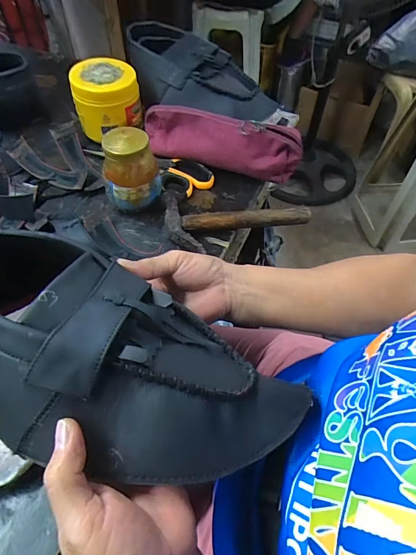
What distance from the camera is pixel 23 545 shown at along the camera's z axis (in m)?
0.27

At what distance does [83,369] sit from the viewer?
21.5 centimetres

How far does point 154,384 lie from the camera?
22.7 cm

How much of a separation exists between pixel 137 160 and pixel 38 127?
291mm

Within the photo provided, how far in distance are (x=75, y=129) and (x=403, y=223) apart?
1139 mm

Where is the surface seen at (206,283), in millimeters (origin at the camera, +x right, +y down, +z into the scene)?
(-1, 5, 343)

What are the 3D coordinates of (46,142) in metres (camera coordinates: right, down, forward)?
(-0.267, -0.223, 0.602)

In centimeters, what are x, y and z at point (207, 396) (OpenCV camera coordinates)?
(0.0, 7.7, 23.6)

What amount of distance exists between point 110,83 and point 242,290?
0.37 m

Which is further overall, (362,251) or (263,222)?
(362,251)

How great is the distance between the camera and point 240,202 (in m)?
0.50

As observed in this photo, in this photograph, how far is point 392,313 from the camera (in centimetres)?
34.2

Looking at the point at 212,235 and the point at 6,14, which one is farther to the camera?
the point at 6,14

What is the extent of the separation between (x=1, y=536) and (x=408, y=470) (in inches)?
11.44

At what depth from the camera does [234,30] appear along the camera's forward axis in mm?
1553

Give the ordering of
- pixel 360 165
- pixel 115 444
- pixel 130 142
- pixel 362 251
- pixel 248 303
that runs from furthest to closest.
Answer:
pixel 360 165, pixel 362 251, pixel 130 142, pixel 248 303, pixel 115 444

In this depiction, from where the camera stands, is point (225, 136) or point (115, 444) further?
point (225, 136)

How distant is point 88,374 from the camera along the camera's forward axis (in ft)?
0.71

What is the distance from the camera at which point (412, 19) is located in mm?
1214

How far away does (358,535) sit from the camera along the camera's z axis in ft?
0.56

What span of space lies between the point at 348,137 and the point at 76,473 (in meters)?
1.82

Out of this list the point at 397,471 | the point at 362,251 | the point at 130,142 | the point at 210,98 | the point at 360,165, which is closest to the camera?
the point at 397,471

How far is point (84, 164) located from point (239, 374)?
0.42 meters
